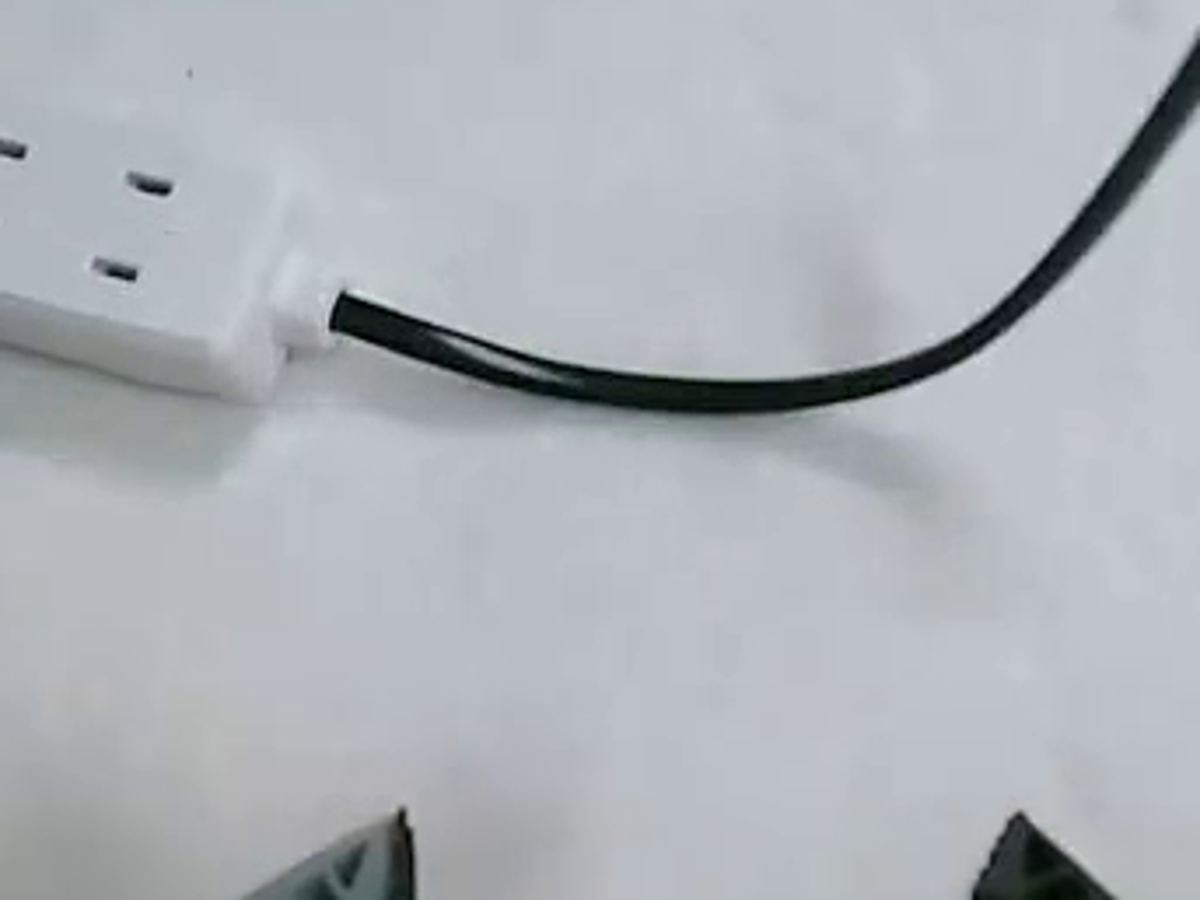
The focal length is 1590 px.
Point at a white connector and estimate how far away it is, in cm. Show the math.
Pixel: (92, 239)
Endpoints: (100, 366), (169, 123)
Size in pixels = √((169 - 100)² + (366 - 123)²) = 253 px
Physical size ≈ 3.2 cm
Depth = focal length × physical size / size in pixels = 1590 × 3.2 / 253 = 20.1 cm
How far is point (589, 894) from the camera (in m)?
0.189
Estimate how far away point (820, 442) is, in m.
0.194
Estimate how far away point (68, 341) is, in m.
0.207
